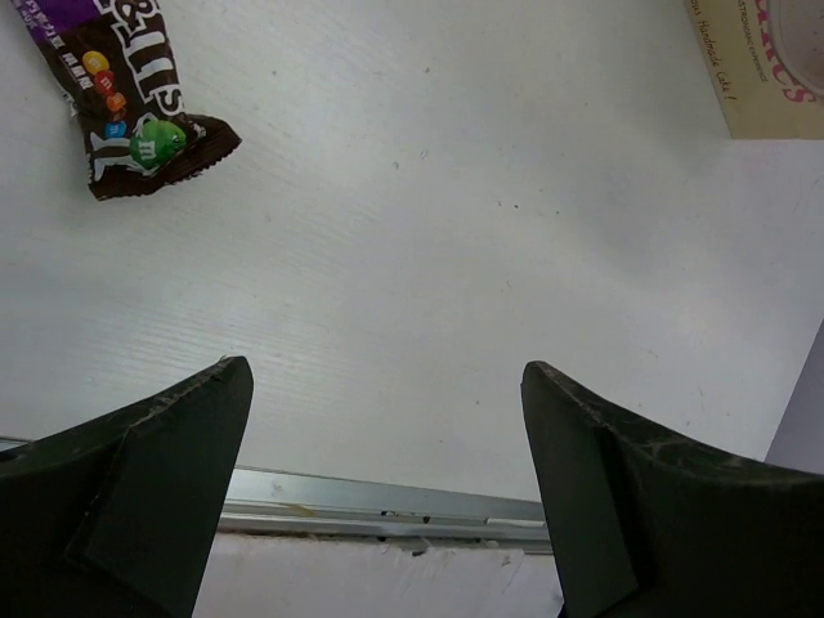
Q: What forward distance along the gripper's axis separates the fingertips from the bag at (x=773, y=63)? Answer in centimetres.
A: 29.1cm or so.
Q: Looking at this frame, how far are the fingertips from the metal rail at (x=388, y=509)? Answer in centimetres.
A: It's 23.1cm.
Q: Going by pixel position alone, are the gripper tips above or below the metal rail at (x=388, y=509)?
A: In the frame, the gripper tips are above the metal rail at (x=388, y=509).
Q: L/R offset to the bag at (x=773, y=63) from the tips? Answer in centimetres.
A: My estimate is 27.2cm to the right.
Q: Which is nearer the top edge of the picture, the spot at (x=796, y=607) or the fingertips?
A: The fingertips are nearer the top of the picture than the spot at (x=796, y=607).
